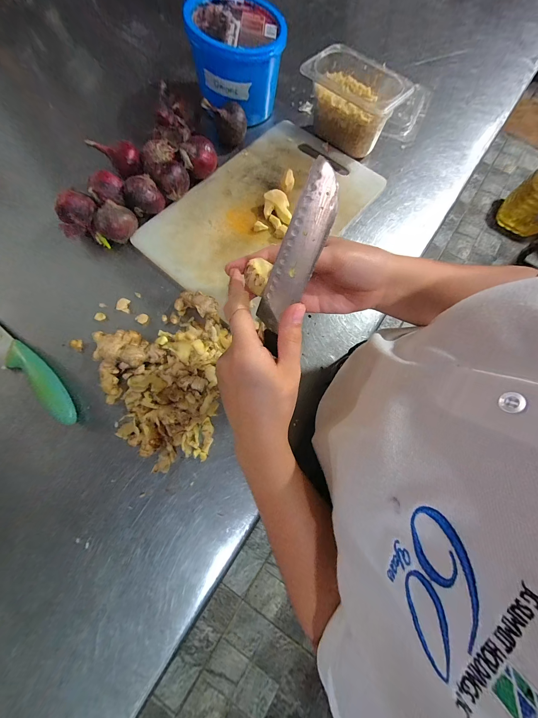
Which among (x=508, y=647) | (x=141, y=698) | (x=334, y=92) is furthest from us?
(x=334, y=92)

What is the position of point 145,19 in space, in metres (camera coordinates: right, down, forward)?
(-0.425, -1.163, 0.881)

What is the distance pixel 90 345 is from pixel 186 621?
1.202 ft

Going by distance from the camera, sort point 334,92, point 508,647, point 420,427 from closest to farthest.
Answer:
point 508,647 < point 420,427 < point 334,92

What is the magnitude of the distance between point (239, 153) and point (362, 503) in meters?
0.583

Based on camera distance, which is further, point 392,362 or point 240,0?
point 240,0

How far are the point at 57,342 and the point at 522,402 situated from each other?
19.42 inches

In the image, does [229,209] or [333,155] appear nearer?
[229,209]

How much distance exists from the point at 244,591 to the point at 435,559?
4.251 ft

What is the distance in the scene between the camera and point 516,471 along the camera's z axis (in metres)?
0.120

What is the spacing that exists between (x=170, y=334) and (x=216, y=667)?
4.602 feet

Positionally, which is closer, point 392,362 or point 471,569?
point 471,569

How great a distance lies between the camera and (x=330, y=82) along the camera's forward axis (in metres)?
0.409

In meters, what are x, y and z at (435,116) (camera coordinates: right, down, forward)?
(0.352, -0.514, 0.544)

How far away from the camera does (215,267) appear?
408mm

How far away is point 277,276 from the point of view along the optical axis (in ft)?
0.695

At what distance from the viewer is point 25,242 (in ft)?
1.300

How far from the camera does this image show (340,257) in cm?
21.0

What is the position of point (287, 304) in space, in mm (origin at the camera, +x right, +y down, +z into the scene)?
(15, -46, 216)

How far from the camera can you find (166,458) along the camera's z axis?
1.068ft

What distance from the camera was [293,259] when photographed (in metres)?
0.203

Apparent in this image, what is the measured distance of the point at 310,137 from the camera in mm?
512

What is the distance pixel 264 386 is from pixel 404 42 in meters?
0.959
